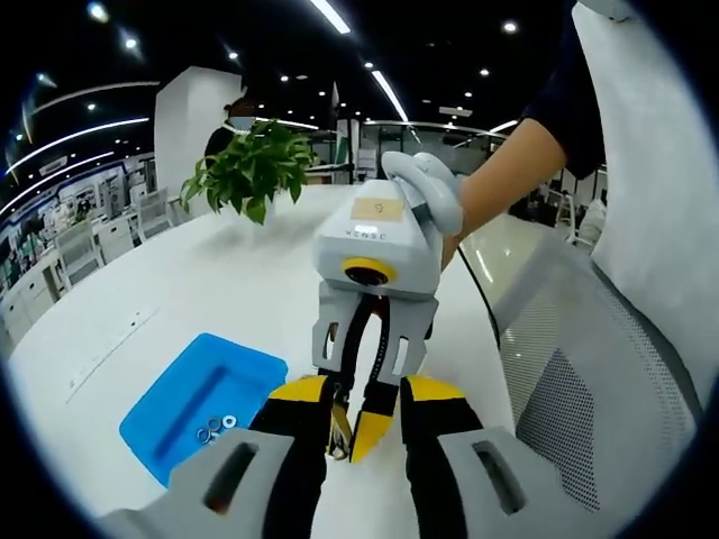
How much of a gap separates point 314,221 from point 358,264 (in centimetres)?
72.6

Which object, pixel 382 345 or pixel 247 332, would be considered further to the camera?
pixel 247 332

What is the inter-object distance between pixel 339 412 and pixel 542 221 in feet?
19.136

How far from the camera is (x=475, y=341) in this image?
29.3cm

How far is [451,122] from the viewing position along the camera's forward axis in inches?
186.88

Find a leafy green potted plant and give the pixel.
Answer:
(249,170)

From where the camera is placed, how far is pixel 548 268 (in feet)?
0.877

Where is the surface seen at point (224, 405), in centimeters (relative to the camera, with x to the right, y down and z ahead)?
(-15.0, 14.5, 19.0)

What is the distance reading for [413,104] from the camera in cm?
451.1

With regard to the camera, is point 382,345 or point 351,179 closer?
point 382,345

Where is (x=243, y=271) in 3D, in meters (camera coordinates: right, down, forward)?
(-0.264, 0.002, 0.469)

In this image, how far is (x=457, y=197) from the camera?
11.8 cm

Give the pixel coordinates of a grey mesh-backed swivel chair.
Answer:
[584,371]

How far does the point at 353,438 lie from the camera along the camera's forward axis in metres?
0.132

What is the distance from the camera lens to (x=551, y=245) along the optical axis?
0.265 metres

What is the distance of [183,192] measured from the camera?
50.0 cm

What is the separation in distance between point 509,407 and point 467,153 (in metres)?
6.085

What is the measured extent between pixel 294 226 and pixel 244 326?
500 mm

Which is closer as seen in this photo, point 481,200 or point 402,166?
point 402,166
